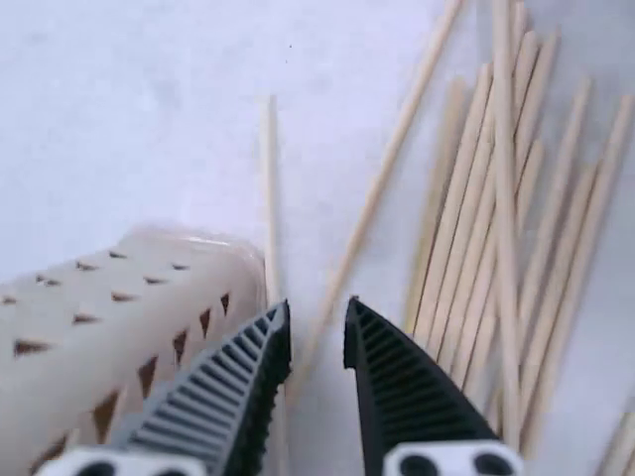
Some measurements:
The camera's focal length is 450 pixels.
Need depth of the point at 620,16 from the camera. approximately 14.2 centimeters
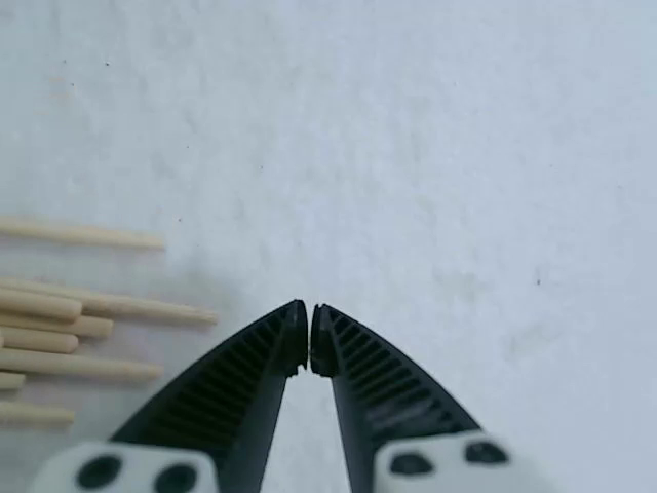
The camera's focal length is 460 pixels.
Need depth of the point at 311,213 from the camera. approximately 16.9 centimeters
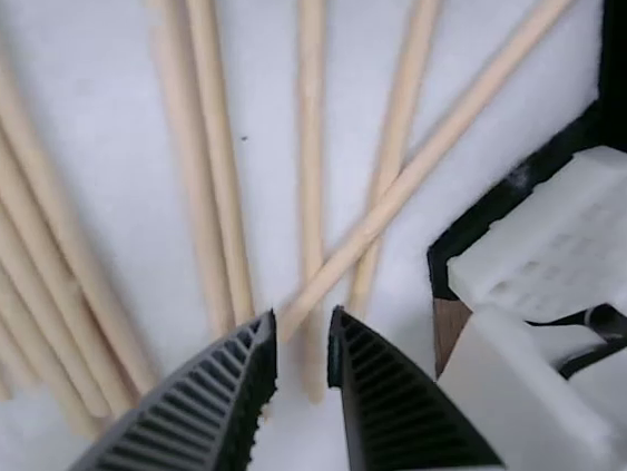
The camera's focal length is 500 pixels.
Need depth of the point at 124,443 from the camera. approximately 8.7 centimeters
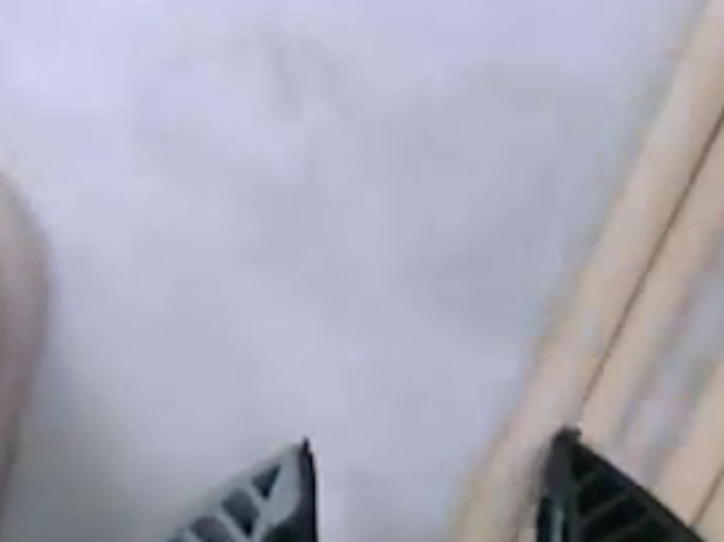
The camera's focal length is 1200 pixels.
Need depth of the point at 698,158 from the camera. approximately 12.6 centimeters
